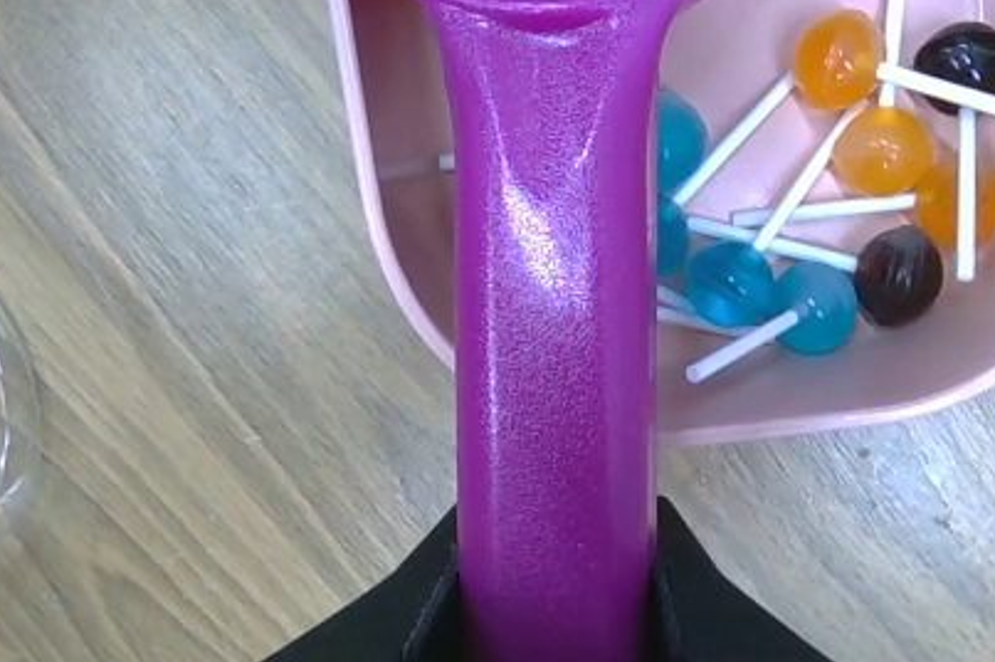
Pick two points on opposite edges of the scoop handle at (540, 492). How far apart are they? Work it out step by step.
True size: about 2.2 cm
Endpoints: (460, 491), (655, 494)
Size in pixels = sqrt((655 - 460)^2 + (494 - 491)^2) = 195 px
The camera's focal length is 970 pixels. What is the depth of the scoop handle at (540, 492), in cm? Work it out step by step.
Distance = focal length * true size / size in pixels = 970 * 2.2 / 195 = 10.9 cm
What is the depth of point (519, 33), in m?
0.10
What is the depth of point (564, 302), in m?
0.10
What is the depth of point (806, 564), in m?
0.18
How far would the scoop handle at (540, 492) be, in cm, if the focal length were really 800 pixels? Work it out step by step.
Distance = focal length * true size / size in pixels = 800 * 2.2 / 195 = 9.0 cm
